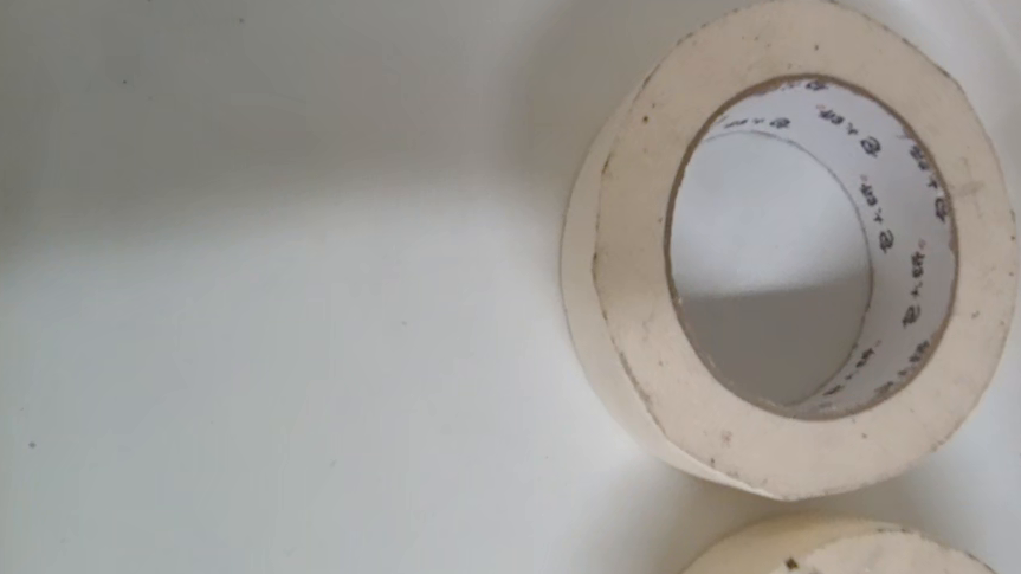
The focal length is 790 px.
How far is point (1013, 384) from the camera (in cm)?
24.3
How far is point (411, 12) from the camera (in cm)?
21.0
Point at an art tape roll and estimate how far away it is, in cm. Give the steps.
Position in the image: (796, 73)
Endpoints: (614, 112), (974, 404)
Size in the image = √((974 − 614)² + (404 − 112)²) = 464 px
Real size ≈ 11.5 cm
Distance from the camera = focal length × real size / size in the image = 790 × 11.5 / 464 = 19.6 cm
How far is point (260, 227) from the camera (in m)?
0.20
